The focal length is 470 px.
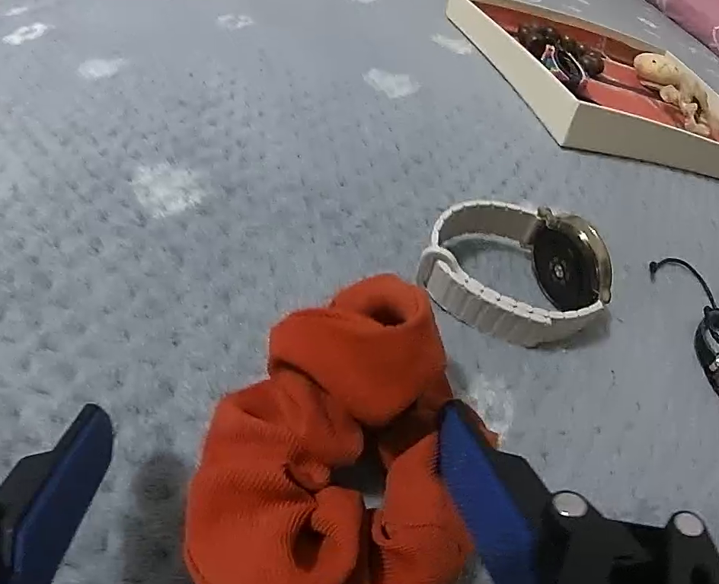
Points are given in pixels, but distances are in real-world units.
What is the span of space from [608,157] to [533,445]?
0.228 m

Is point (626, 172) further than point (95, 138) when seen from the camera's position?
Yes

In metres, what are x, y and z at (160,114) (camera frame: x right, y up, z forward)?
(-0.108, 0.100, 0.232)

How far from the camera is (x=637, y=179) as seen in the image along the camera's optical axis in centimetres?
27.7

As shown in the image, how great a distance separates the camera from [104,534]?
10.1 centimetres

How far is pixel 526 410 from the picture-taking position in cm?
15.9

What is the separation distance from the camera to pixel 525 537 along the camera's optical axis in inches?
2.67

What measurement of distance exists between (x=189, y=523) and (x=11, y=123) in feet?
0.846

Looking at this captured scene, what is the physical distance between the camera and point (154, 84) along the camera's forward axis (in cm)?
25.5

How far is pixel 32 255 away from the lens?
156mm

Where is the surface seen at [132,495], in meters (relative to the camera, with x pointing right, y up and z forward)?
(-0.061, -0.058, 0.112)

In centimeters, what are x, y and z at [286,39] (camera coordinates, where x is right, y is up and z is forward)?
(-4.9, 19.6, 32.5)

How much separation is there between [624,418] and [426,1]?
1.553ft

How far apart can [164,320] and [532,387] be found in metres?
0.135

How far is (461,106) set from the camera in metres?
0.290

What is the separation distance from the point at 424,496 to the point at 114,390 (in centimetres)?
9.8

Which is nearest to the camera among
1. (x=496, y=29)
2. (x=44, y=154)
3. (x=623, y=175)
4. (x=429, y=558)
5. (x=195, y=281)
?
(x=429, y=558)

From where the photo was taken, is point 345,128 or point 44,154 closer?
point 44,154

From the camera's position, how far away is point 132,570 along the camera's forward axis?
0.097m

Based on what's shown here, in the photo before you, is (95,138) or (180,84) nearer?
(95,138)

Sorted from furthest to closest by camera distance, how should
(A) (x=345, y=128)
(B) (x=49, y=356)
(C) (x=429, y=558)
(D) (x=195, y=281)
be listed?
(A) (x=345, y=128)
(D) (x=195, y=281)
(B) (x=49, y=356)
(C) (x=429, y=558)

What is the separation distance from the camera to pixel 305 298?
17.1cm

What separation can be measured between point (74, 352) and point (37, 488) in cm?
8.3
